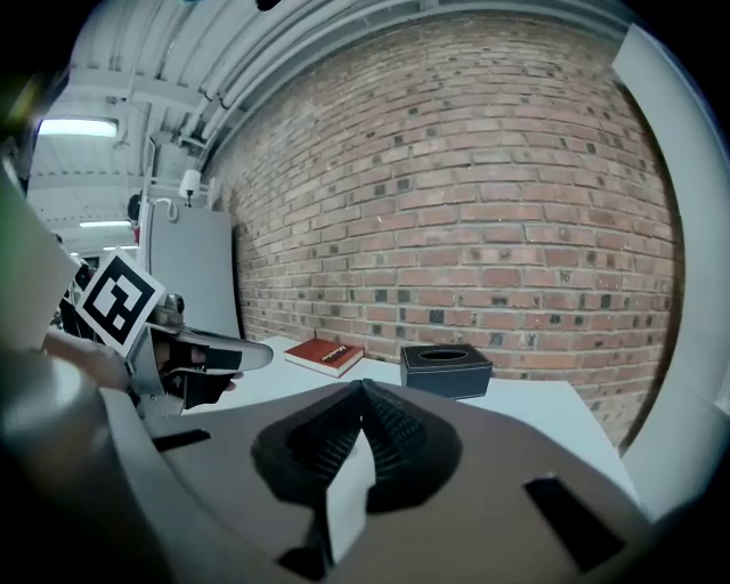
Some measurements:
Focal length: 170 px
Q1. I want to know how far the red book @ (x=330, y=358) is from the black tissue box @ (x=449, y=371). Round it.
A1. 35 cm.

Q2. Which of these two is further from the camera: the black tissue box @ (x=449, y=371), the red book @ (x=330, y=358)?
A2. The red book.

